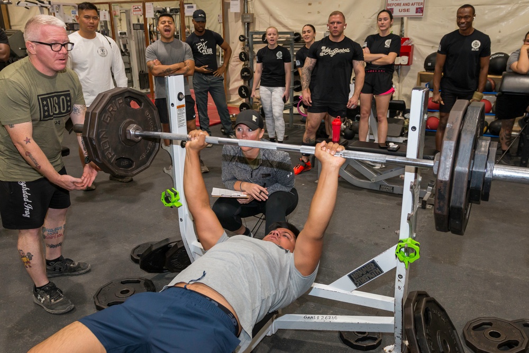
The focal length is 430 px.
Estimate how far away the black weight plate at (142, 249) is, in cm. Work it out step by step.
Opposite edges: (155, 241), (136, 263)
Physical size ≈ 17.7 cm
Size in pixels = √((155 − 136)² + (263 − 241)²) = 29 px
Distance from the camera = focal length × physical size / size in pixels = 430 × 17.7 / 29 = 262.4 cm
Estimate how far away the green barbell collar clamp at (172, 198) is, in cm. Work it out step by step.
Opposite edges: (160, 197), (180, 197)
Physical size ≈ 8.7 cm
Size in pixels = 180 − 160 = 20 px
Distance from the camera = focal length × physical size / size in pixels = 430 × 8.7 / 20 = 187.0 cm
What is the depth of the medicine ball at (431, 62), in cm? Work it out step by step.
Opposite edges: (434, 51), (432, 71)
Physical size ≈ 23.7 cm
Size in pixels = √((434 − 432)² + (71 − 51)²) = 20 px
Distance from the camera = focal length × physical size / size in pixels = 430 × 23.7 / 20 = 509.6 cm
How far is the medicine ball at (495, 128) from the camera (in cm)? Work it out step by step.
Opposite edges: (495, 119), (495, 135)
Physical size ≈ 17.2 cm
Size in pixels = 135 − 119 = 16 px
Distance from the camera = focal length × physical size / size in pixels = 430 × 17.2 / 16 = 462.2 cm
